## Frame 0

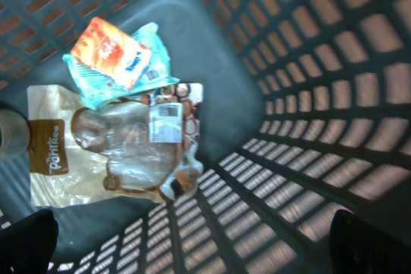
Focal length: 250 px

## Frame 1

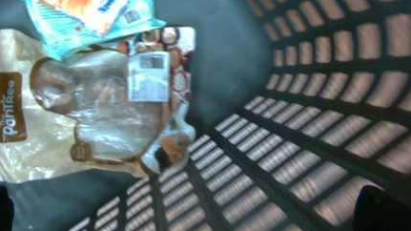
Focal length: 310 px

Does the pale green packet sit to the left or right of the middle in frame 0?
left

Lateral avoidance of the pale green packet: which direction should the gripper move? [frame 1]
right

